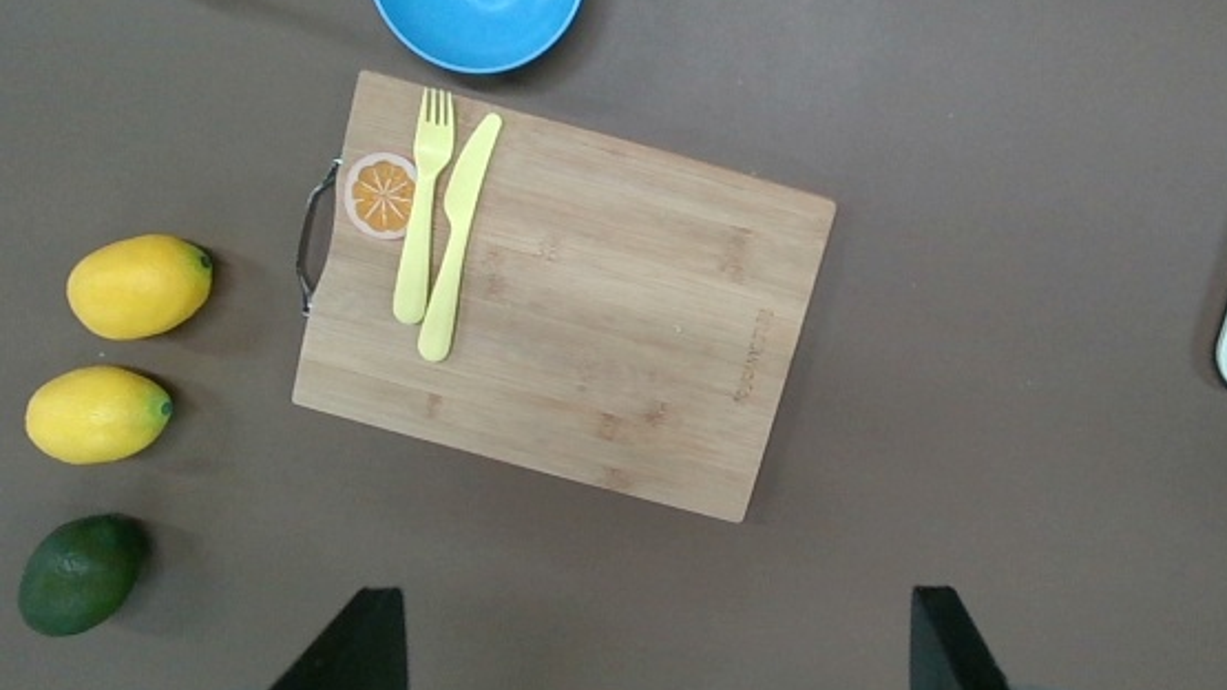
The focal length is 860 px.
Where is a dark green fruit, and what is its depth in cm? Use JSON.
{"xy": [87, 571], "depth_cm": 57.8}
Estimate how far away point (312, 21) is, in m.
0.57
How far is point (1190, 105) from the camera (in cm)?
58.1
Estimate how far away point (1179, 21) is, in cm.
57.3
